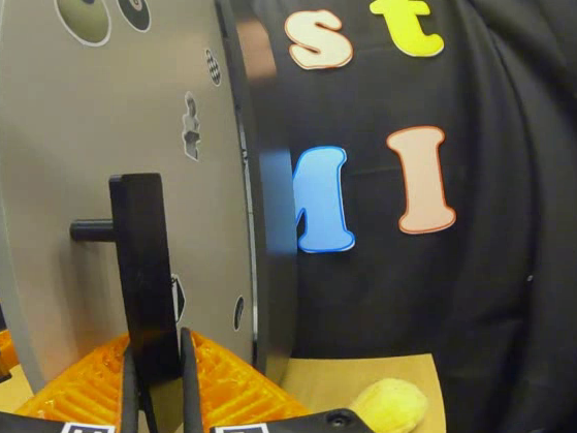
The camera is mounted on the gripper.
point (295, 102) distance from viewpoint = 85 cm
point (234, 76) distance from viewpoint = 40 cm
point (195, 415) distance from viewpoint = 8 cm
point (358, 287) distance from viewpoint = 87 cm
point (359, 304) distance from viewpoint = 87 cm
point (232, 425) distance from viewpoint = 7 cm
